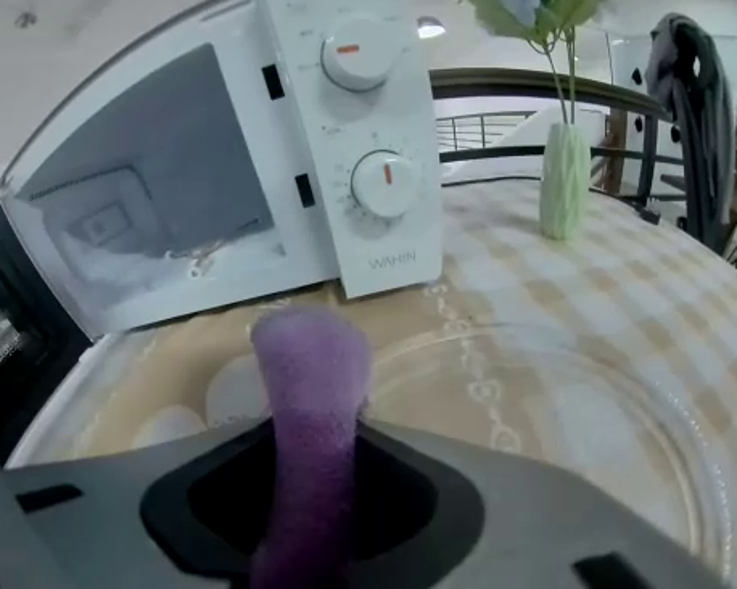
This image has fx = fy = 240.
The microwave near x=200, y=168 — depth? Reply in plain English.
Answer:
0.309 m or so.
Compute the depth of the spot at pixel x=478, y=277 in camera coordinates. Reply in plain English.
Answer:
I'd estimate 0.218 m.
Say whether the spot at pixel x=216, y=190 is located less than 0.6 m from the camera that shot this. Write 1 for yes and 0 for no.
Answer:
1
